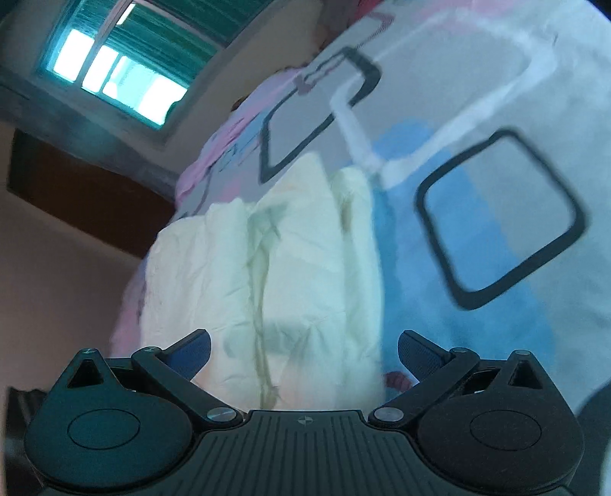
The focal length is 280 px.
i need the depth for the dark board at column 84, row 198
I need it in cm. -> about 189.2 cm
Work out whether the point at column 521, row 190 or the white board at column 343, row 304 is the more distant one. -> can't see any white board
